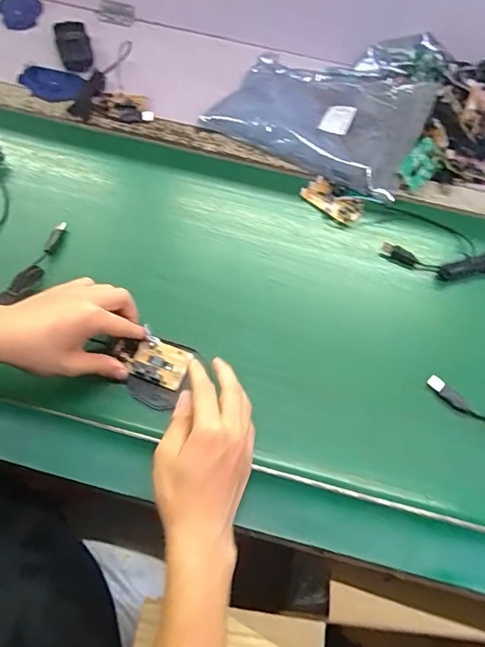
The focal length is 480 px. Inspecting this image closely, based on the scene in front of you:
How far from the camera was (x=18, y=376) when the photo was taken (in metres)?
0.51

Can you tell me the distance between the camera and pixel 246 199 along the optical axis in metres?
0.64

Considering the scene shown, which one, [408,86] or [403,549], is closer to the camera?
[403,549]

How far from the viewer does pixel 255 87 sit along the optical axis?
2.440 feet

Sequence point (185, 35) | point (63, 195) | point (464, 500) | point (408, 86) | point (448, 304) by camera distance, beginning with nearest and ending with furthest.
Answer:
point (464, 500) < point (448, 304) < point (63, 195) < point (408, 86) < point (185, 35)

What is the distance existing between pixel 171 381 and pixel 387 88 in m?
0.55

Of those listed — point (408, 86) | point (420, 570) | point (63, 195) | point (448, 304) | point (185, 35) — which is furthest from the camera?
point (185, 35)

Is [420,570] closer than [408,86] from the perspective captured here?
Yes

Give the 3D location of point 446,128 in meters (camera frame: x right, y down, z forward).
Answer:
(0.288, -0.276, 0.677)

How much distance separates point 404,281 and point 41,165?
514 mm

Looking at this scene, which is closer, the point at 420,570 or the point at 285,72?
the point at 420,570

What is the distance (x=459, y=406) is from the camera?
506 millimetres

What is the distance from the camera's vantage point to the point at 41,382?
506mm

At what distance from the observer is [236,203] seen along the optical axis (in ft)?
2.08

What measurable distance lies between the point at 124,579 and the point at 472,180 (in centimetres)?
68.6

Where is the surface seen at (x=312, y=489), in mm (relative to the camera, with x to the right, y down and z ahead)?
(65, 156, 447)

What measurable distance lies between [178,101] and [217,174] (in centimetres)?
25.3

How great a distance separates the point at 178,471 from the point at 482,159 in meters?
0.61

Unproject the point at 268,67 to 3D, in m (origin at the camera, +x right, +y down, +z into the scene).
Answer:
(0.041, -0.400, 0.745)

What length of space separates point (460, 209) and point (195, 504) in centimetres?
53.2

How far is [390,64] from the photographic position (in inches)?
30.55

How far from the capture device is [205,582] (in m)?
0.36

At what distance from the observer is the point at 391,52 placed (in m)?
0.77
